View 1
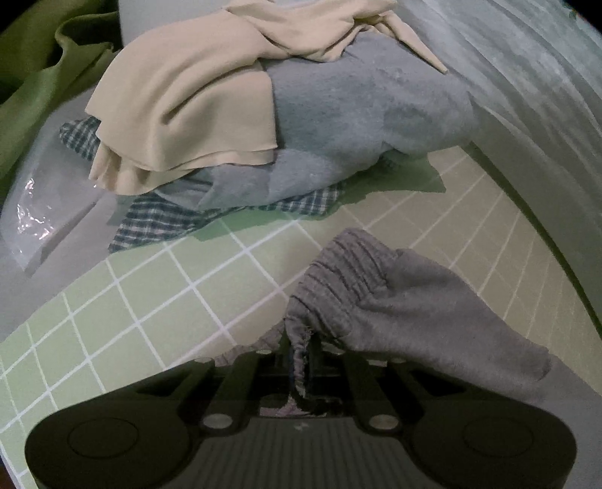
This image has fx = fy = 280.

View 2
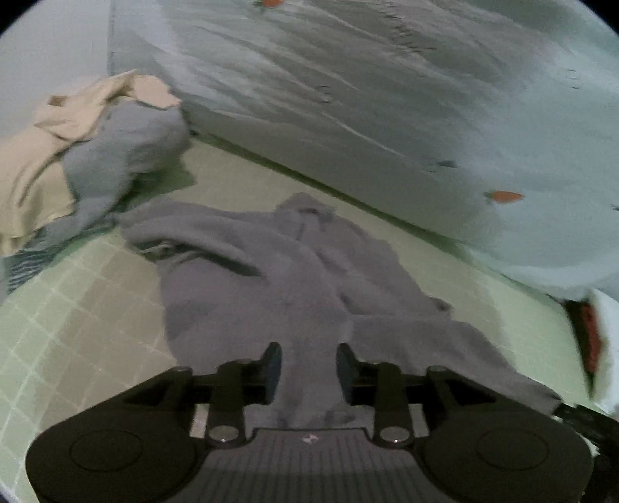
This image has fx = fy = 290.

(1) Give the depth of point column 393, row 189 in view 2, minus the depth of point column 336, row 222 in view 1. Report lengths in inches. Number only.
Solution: 9.8
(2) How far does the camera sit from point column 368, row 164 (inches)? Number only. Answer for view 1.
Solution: 8.2
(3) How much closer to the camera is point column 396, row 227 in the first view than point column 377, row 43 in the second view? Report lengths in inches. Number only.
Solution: 1.6
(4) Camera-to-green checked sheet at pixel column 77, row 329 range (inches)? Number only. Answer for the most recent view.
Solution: 9.1
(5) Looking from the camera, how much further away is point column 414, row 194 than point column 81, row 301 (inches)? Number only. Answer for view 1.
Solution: 4.0
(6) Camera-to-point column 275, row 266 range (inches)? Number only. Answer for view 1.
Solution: 7.9
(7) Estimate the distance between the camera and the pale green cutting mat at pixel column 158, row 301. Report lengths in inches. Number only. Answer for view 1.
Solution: 6.8
